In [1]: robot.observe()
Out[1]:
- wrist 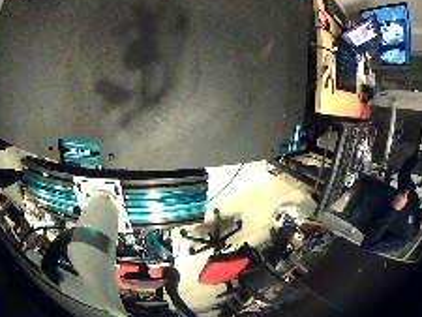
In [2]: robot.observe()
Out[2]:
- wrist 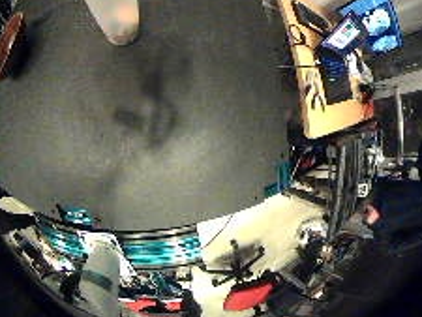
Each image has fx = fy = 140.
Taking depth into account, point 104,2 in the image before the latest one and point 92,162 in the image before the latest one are 0.303 metres apart.
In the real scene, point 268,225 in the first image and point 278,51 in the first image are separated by 2.403 metres, point to point.
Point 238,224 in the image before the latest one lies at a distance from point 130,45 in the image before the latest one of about 1.898 metres.
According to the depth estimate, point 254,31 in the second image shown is 0.272 metres from the camera.
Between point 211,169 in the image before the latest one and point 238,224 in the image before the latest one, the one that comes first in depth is point 211,169 in the image before the latest one.
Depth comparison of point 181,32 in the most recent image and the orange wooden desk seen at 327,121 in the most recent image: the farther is the orange wooden desk seen at 327,121 in the most recent image.
